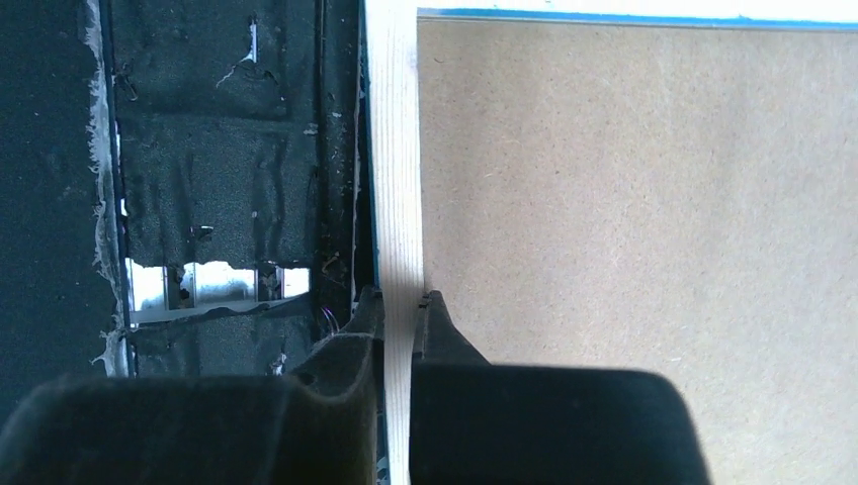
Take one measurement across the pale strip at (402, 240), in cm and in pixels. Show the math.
True size ≈ 1.4 cm
Edges: (377, 242), (422, 240)
Apparent size = √((422 − 377)² + (242 − 240)²) = 45 px
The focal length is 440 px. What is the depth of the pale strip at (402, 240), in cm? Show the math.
Distance = focal length × true size / apparent size = 440 × 1.4 / 45 = 13.7 cm
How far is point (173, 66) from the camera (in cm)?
13.4
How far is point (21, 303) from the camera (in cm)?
13.8
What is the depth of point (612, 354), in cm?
17.7
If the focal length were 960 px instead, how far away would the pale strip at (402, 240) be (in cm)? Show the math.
Distance = focal length × true size / apparent size = 960 × 1.4 / 45 = 29.9 cm
